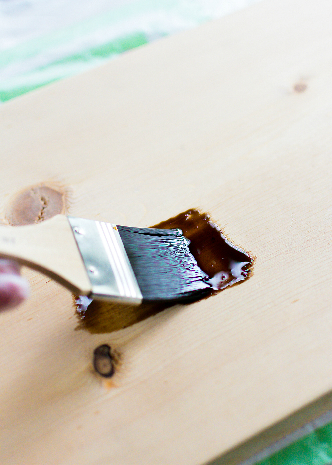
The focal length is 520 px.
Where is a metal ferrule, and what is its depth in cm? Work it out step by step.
Location: (106, 261)
Endpoints: (82, 218), (128, 303)
Span in the image = √((128 - 82)² + (303 - 218)²) = 97 px
Actual span ≈ 5.0 cm
Depth = focal length · actual span / span in the image = 520 · 5.0 / 97 = 26.8 cm
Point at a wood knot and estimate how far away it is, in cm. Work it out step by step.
Location: (36, 205)
Endpoints: (5, 215), (65, 194)
Span in the image = √((65 - 5)² + (215 - 194)²) = 64 px
Actual span ≈ 4.1 cm
Depth = focal length · actual span / span in the image = 520 · 4.1 / 64 = 33.3 cm
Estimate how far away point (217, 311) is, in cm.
29.0
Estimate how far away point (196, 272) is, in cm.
29.9
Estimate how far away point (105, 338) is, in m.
0.289
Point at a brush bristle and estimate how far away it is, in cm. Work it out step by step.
Location: (163, 264)
Endpoints: (118, 226), (199, 297)
Span in the image = √((199 - 118)² + (297 - 226)²) = 108 px
Actual span ≈ 6.0 cm
Depth = focal length · actual span / span in the image = 520 · 6.0 / 108 = 28.9 cm
